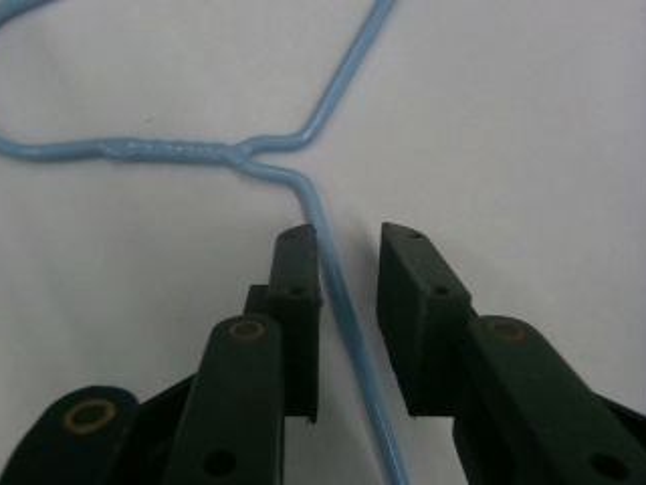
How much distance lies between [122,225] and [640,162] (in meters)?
0.143

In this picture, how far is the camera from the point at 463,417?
0.072 m

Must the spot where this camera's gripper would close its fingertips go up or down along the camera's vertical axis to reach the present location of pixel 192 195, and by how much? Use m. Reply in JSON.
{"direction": "up", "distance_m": 0.019}

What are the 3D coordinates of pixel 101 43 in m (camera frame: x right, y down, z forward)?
(-0.063, -0.056, 0.121)

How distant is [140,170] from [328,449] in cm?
8.9

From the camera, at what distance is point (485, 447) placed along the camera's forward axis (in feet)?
0.213

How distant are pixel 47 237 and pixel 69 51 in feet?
0.174

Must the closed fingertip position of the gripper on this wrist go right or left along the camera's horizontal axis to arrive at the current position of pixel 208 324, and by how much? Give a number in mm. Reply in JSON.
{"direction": "left", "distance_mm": 35}

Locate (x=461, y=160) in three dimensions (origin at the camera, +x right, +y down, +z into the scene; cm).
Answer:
(3.8, -2.2, 12.1)

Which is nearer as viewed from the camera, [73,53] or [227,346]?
[227,346]

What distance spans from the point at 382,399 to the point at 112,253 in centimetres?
8.1

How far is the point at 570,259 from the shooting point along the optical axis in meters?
0.119

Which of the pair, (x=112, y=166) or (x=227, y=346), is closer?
(x=227, y=346)

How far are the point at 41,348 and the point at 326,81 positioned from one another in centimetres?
10.5

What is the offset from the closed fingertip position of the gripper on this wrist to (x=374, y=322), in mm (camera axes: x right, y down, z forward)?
(9, 15, 4)

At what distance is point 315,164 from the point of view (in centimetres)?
12.0

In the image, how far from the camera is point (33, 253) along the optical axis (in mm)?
115

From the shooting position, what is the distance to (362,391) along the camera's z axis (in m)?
0.114

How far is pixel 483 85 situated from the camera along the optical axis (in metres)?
0.124

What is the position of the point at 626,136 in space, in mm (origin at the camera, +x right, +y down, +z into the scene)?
(84, -29, 123)

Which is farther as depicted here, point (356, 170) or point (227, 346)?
point (356, 170)

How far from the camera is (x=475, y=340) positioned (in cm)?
6.8

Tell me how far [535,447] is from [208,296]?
0.280 ft

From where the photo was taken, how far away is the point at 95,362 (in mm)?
113

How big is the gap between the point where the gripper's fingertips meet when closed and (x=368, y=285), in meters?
0.010
